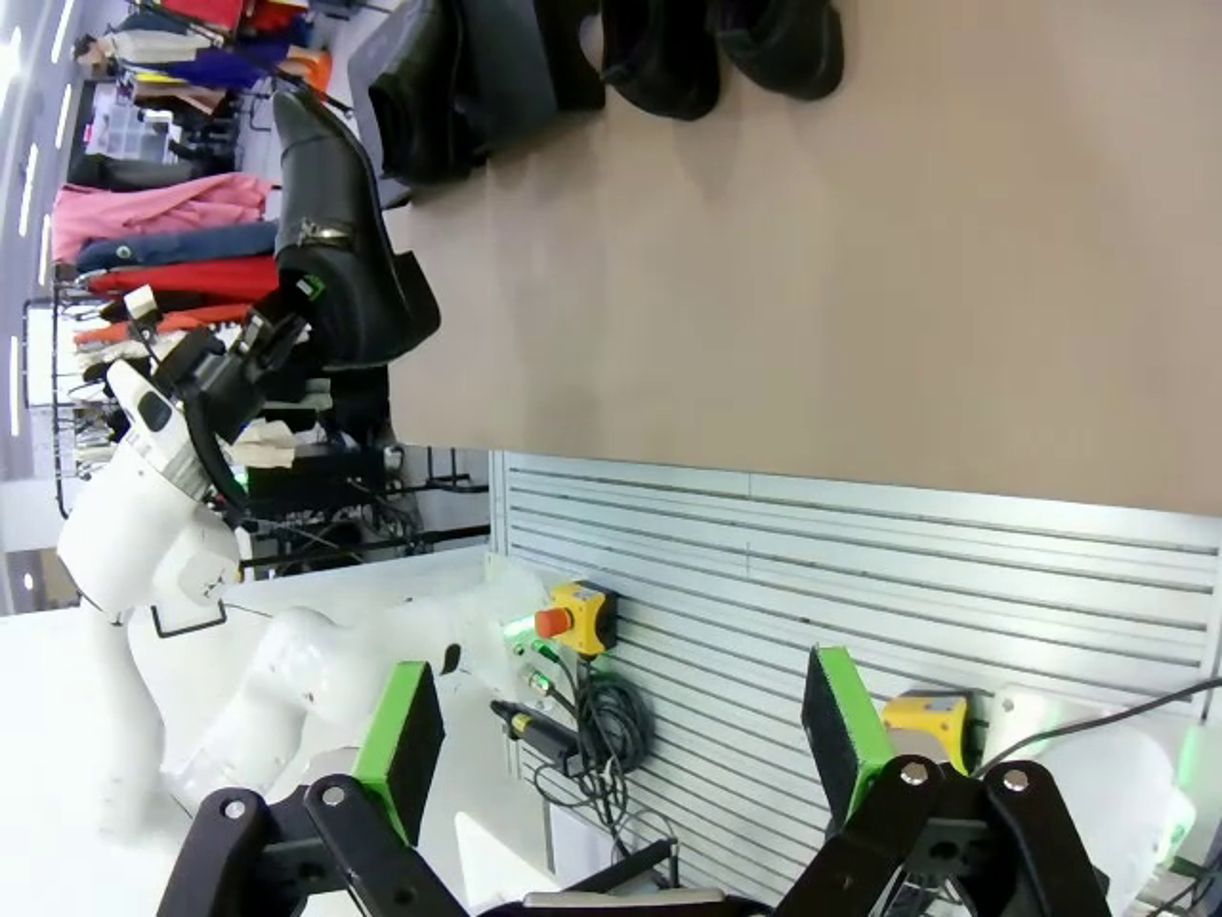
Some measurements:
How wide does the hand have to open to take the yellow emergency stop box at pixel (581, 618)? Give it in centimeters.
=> 9.1
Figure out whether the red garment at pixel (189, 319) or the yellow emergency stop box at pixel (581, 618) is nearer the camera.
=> yellow emergency stop box
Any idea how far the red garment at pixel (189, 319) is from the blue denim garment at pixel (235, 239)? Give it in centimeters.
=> 28.0
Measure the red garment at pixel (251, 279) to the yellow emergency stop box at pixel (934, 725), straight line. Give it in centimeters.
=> 198.0
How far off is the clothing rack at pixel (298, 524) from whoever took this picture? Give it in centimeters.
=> 313.6
